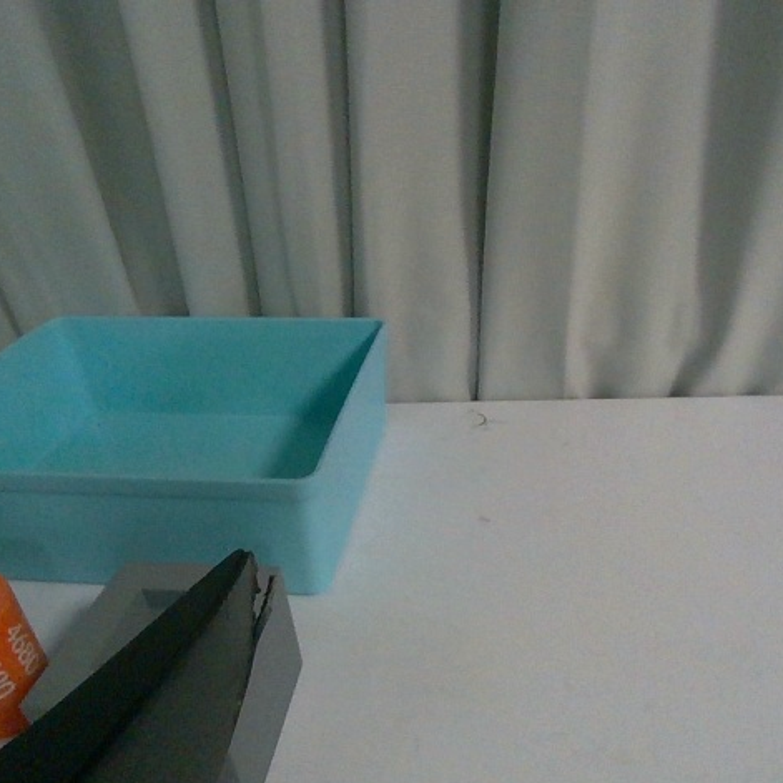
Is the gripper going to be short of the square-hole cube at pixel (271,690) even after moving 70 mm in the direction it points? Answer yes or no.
yes
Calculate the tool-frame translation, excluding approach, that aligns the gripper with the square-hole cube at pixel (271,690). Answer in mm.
left by 100 mm, down by 236 mm
